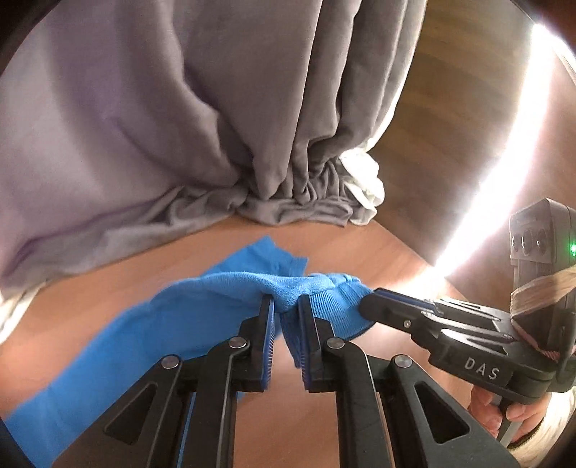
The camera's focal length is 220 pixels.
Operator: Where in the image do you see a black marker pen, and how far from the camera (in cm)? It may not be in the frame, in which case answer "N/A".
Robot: N/A
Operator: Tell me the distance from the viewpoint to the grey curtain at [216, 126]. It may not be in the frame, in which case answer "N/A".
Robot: 22.4 centimetres
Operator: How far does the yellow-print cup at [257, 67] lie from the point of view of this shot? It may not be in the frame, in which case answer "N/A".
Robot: N/A
